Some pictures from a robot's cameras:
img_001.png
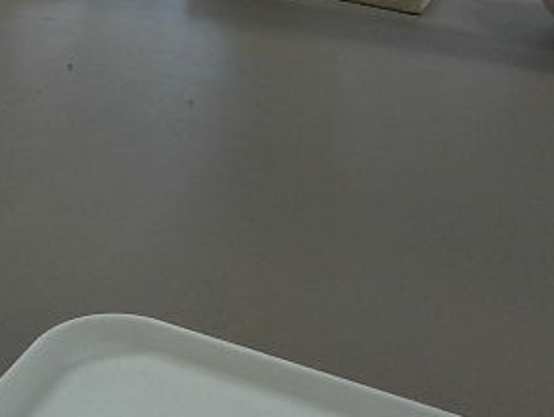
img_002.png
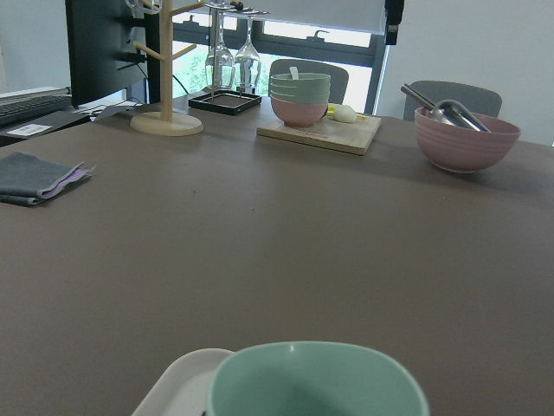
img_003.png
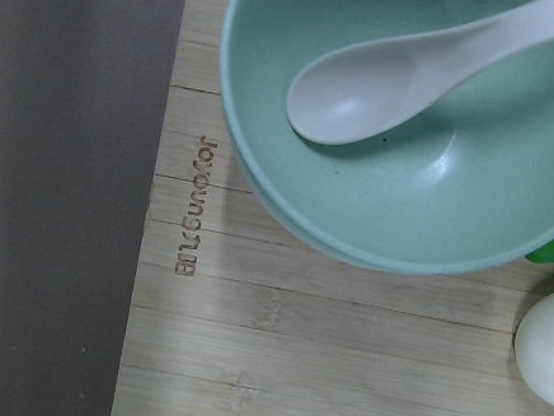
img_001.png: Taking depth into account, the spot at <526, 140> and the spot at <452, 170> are 0.088 m apart.
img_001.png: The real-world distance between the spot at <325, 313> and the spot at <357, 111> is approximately 0.245 m.
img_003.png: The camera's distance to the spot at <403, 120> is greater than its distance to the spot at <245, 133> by 0.031 m.
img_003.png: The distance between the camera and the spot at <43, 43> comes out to 0.307 m.
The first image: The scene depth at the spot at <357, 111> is 0.591 m.
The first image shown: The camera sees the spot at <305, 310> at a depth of 0.372 m.
